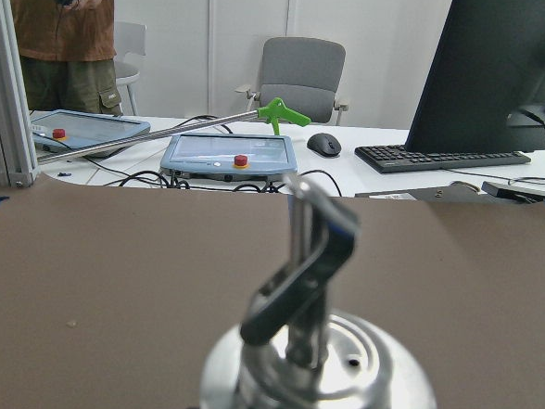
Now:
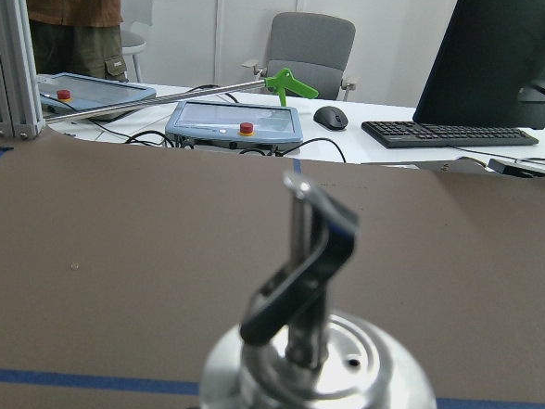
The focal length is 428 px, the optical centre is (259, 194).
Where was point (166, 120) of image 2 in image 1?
[161, 154]
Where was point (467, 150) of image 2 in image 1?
[460, 172]
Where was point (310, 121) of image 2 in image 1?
[304, 148]
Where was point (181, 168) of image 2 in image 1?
[176, 210]
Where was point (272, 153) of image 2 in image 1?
[266, 187]
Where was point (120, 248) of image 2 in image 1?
[116, 301]
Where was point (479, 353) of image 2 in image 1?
[479, 399]
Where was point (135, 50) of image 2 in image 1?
[129, 80]
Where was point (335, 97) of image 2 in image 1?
[328, 120]
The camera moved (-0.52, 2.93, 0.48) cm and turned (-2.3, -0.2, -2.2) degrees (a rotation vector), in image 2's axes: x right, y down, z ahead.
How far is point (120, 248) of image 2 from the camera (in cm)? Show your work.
In image 1: (116, 301)
Lens distortion: small
Without the rotation = (116, 301) rotated by (2.3, 0.2, 2.2) degrees = (115, 277)
Parallax in y = 277 - 248 = 29 px
Pixels from centre = 277 - 194 = 83 px
Depth = (focal length * move down - pixels from centre * move ahead) / parallax = (428 * 2.93 - 83 * 0.48) / 29 = (1254.04 - 39.84) / 29 = 1214.2 / 29 = 41.9 cm
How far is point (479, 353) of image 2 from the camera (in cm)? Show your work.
In image 1: (479, 399)
Lens distortion: small
Without the rotation = (479, 399) rotated by (2.3, 0.2, 2.2) degrees = (469, 387)
Parallax in y = 387 - 353 = 34 px
Pixels from centre = 387 - 194 = 193 px
Depth = (focal length * move down - pixels from centre * move ahead) / parallax = (428 * 2.93 - 193 * 0.48) / 34 = (1254.04 - 92.64) / 34 = 1161.4 / 34 = 34.2 cm
